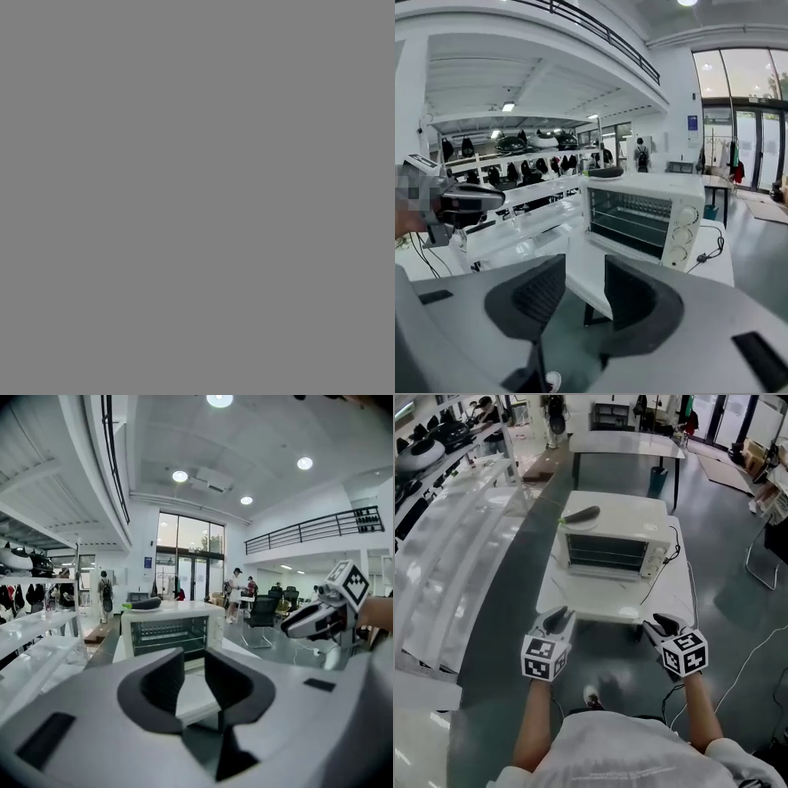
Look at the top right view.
The camera depth at point x=647, y=87 is 2.30 meters.
Point x=542, y=102 lies at roughly 2.68 meters from the camera.
Point x=585, y=131 sits 4.93 meters from the camera.
In the depth comparison of point x=704, y=155 and point x=543, y=116, the closer one is point x=543, y=116.
